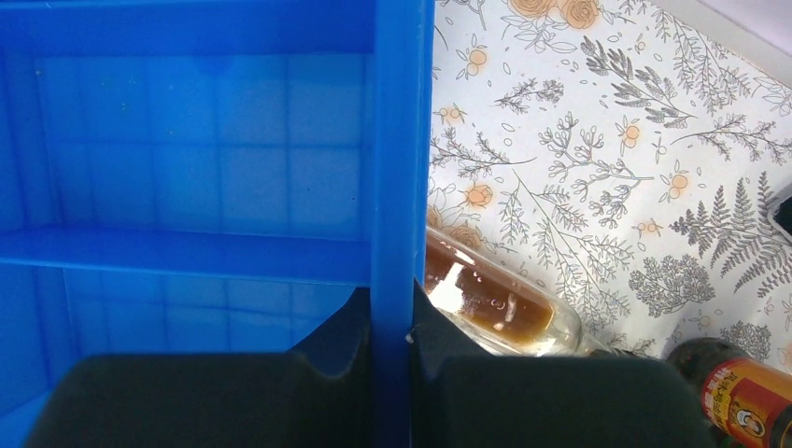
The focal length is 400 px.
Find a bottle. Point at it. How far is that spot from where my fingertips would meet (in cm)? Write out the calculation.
Where the fingertips would meet: pixel (392, 278), depth ≈ 14.9 cm
Bottle: pixel (743, 389), depth ≈ 27.4 cm
Ahead = object depth - fingertip depth = 27.4 - 14.9 = 12.5 cm
Right of the fingertips ≈ 24.1 cm
Down from the fingertips ≈ 9.3 cm
Total distance = sqrt(ahead^2 + right^2 + down^2) = sqrt(12.5^2 + 24.1^2 + 9.3^2) = 28.7 cm
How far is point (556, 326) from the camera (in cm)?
33.3
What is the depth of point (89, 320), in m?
0.224
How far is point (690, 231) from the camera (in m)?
0.331
